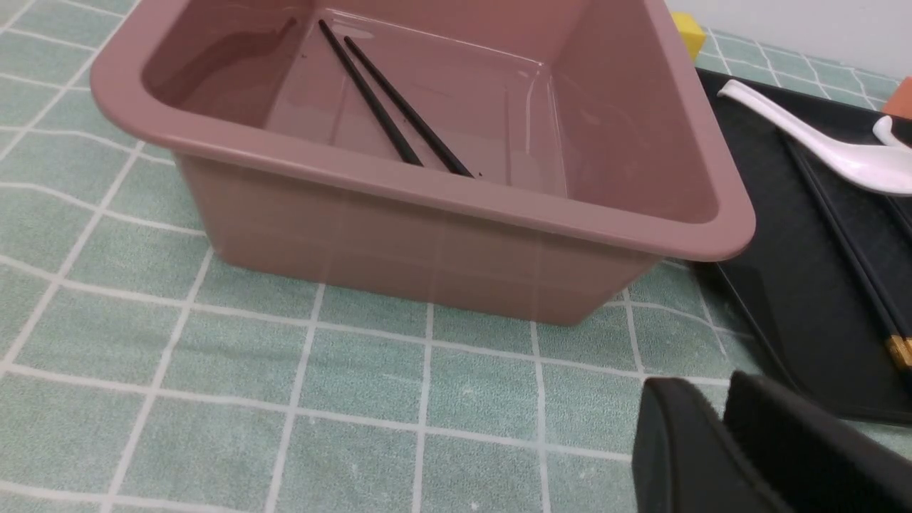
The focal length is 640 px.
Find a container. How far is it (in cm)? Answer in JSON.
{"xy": [427, 186], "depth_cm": 20.3}
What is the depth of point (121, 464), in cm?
20.6
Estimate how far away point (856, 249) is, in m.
0.391
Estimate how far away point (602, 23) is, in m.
0.395
